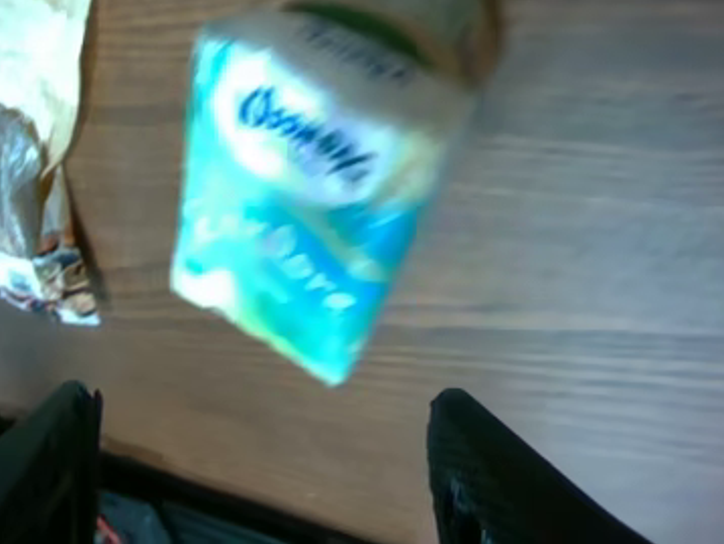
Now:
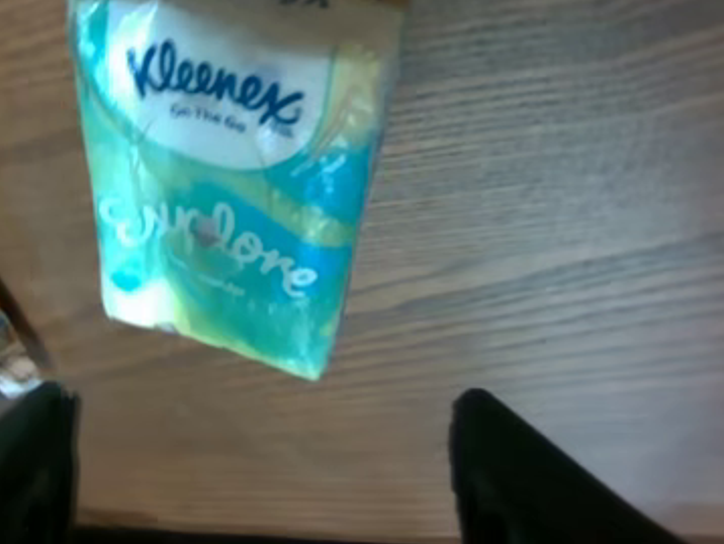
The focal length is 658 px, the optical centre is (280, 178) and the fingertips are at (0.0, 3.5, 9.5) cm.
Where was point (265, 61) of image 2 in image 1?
[347, 123]
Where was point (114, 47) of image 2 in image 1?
[225, 83]
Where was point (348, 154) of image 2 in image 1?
[399, 213]
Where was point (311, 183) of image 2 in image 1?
[364, 230]
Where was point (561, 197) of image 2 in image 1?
[609, 267]
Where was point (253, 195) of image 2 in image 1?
[315, 226]
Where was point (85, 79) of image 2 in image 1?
[195, 103]
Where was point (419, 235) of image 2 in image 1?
[465, 270]
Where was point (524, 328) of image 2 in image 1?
[548, 379]
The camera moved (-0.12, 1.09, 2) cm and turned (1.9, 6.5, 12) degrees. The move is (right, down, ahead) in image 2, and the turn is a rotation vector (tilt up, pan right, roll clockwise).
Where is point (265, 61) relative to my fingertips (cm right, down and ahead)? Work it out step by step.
Match in image 1: (347, 123)
Lens distortion: small
Corrected for the turn = (347, 123) rotated by (-1.9, -6.5, -12) degrees = (262, 140)
Parallax in y = 140 - 61 = 79 px
Pixels from centre = 140 - 178 = -38 px
Depth = (focal length * move down - pixels from centre * move ahead) / parallax = (658 * 1.09 - (-38) * 2) / 79 = (717.22 - (-76)) / 79 = 793.22 / 79 = 10.0 cm
Right of the camera = (x - centre x) * depth / focal length = (265 - 280) * 10.0 / 658 = -0.2 cm
Down from the camera = (y - centre y) * depth / focal length = (61 - 178) * 10.0 / 658 = -1.8 cm
Offset = (right, down, depth) - fingertips = (-0.2, -1.8, 10.0) - (0.0, 3.5, 9.5) = (-0.2, -5.3, 0.5) cm
Between the fingers? no
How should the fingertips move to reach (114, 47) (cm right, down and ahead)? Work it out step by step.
Match in image 1: (225, 83)
Lens distortion: small
Corrected for the turn = (225, 83) rotated by (-1.9, -6.5, -12) degrees = (133, 125)
Parallax in y = 125 - 47 = 78 px
Pixels from centre = 125 - 178 = -53 px
Depth = (focal length * move down - pixels from centre * move ahead) / parallax = (658 * 1.09 - (-53) * 2) / 78 = (717.22 - (-106)) / 78 = 823.22 / 78 = 10.6 cm
Right of the camera = (x - centre x) * depth / focal length = (114 - 280) * 10.6 / 658 = -2.7 cm
Down from the camera = (y - centre y) * depth / focal length = (47 - 178) * 10.6 / 658 = -2.1 cm
Offset = (right, down, depth) - fingertips = (-2.7, -2.1, 10.6) - (0.0, 3.5, 9.5) = (-2.7, -5.6, 1.1) cm
Between the fingers? no
